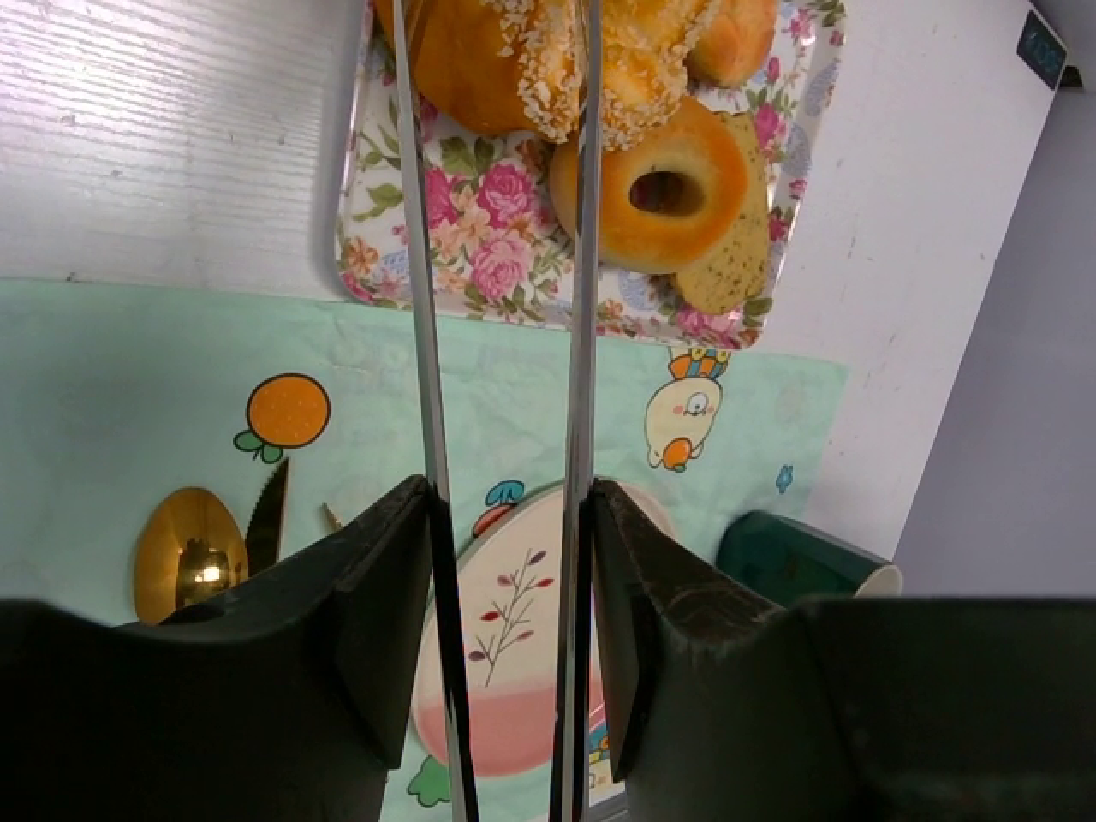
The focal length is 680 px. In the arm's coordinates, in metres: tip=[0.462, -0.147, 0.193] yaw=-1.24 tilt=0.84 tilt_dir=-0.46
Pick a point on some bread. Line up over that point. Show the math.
Bread: at (716, 283)
Going straight down, the gripper lands at: (268, 351)
Gap right in the image ≈ 0.243 m
Gap up in the image ≈ 0.012 m
Image right, in the arm's axes = (cos(yaw), sin(yaw)) = (cos(-1.24), sin(-1.24)) = (0.325, -0.946)
Image up, in the arm's axes = (-sin(yaw), cos(yaw)) = (0.946, 0.325)
Move = gap right · image right + gap up · image up = 0.243 · (0.325, -0.946) + 0.012 · (0.946, 0.325) = (0.090, -0.226) m
Target = tip + move = (0.462, -0.147) + (0.090, -0.226) = (0.552, -0.373) m
Distance to move = √(0.090² + (-0.226)²) = 0.243 m
Lined up already (within 0.02 m)? 0.243 ≥ 0.02, so no
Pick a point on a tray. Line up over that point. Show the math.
Tray: at (500, 247)
Going straight down, the gripper lands at: (268, 351)
Gap right in the image ≈ 0.113 m
Gap up in the image ≈ 0.036 m
Image right, in the arm's axes = (cos(yaw), sin(yaw)) = (cos(-1.24), sin(-1.24)) = (0.325, -0.946)
Image up, in the arm's axes = (-sin(yaw), cos(yaw)) = (0.946, 0.325)
Move = gap right · image right + gap up · image up = 0.113 · (0.325, -0.946) + 0.036 · (0.946, 0.325) = (0.071, -0.095) m
Target = tip + move = (0.462, -0.147) + (0.071, -0.095) = (0.533, -0.242) m
Distance to move = √(0.071² + (-0.095)²) = 0.119 m
Lined up already (within 0.02 m)? 0.119 ≥ 0.02, so no
